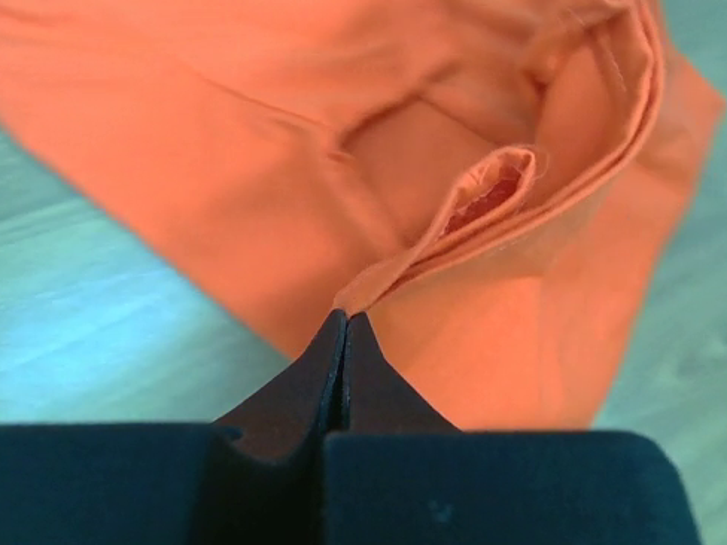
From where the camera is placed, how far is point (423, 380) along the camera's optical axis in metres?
0.216

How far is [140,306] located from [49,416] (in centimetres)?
5.6

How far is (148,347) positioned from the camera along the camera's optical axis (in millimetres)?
249

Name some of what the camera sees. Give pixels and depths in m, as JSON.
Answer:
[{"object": "t-shirt", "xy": [264, 67], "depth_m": 0.260}]

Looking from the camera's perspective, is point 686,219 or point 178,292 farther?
point 686,219

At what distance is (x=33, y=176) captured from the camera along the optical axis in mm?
243

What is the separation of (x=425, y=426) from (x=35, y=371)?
215 mm

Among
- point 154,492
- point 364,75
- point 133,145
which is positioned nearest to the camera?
point 154,492

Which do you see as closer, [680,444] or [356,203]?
[356,203]

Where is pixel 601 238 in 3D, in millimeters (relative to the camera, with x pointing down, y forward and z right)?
(-17, 285, 118)

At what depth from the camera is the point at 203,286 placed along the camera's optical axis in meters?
0.255

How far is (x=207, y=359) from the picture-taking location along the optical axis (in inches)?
10.02

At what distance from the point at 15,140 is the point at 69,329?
0.082 metres

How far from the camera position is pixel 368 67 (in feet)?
0.891

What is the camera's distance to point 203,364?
254 mm

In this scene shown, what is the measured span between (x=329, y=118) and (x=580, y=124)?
0.118 metres

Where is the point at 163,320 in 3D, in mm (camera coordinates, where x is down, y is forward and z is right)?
(21, 251, -86)

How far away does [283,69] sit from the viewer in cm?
26.2
